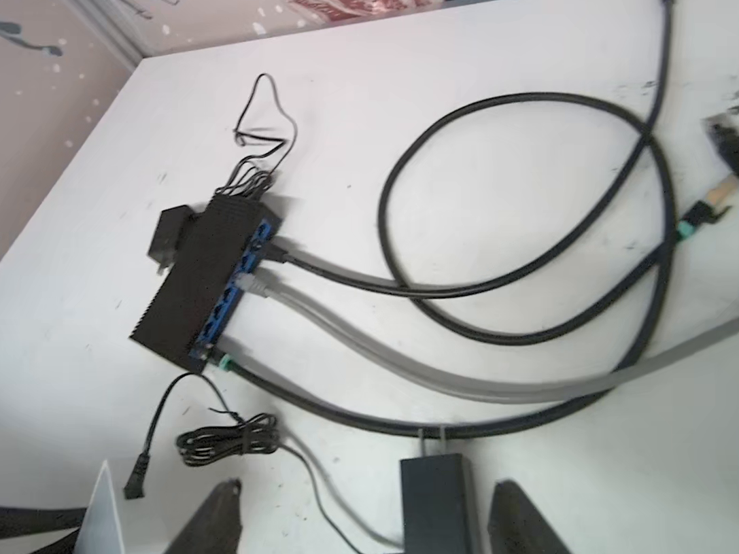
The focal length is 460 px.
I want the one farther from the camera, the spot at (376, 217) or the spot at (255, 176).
The spot at (255, 176)

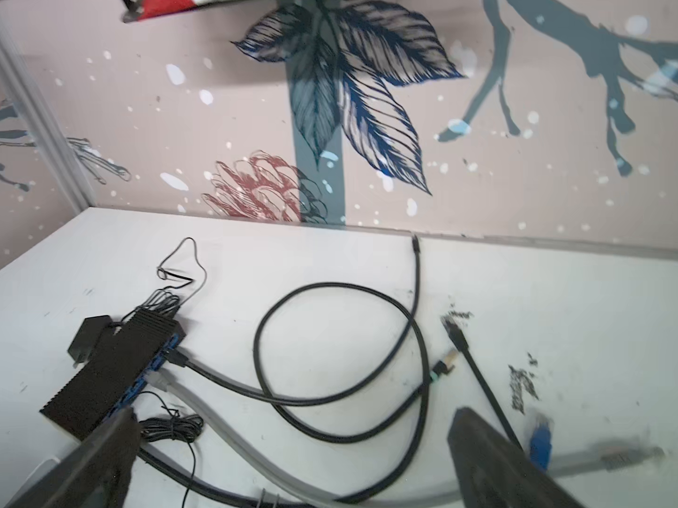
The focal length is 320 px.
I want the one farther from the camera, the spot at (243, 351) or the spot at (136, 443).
The spot at (243, 351)

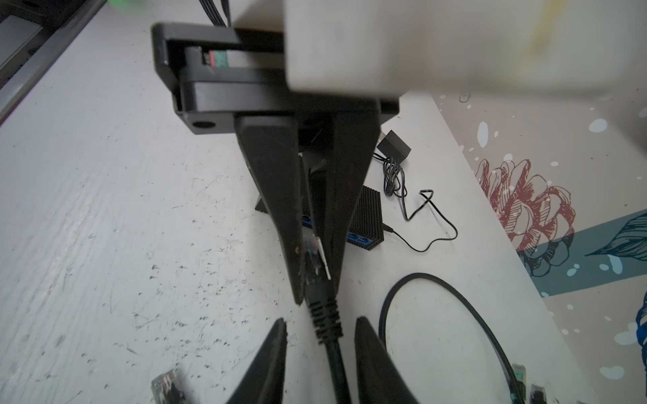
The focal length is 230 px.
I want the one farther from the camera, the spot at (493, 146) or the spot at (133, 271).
The spot at (493, 146)

